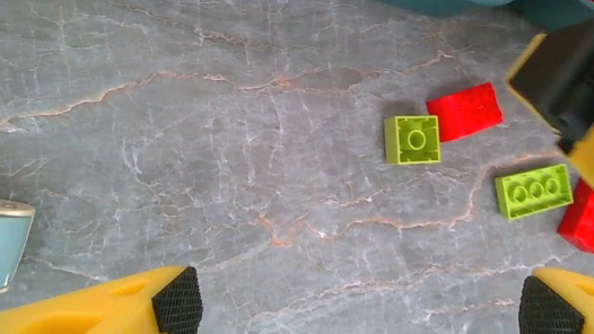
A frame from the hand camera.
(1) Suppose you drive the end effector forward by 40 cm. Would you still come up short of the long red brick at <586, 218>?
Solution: No.
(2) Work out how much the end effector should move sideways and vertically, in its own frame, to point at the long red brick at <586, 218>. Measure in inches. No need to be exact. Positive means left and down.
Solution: -7, 6
